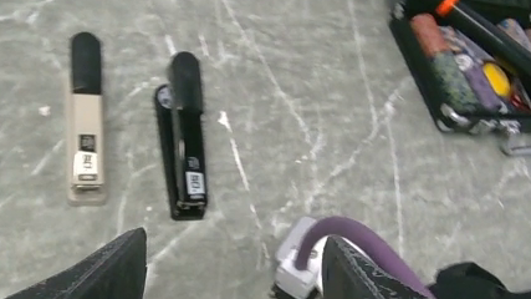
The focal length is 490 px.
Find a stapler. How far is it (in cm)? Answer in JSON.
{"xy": [178, 99], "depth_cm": 44.0}
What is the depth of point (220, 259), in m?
0.439
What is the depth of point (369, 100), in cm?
61.7
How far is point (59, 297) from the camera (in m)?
0.091
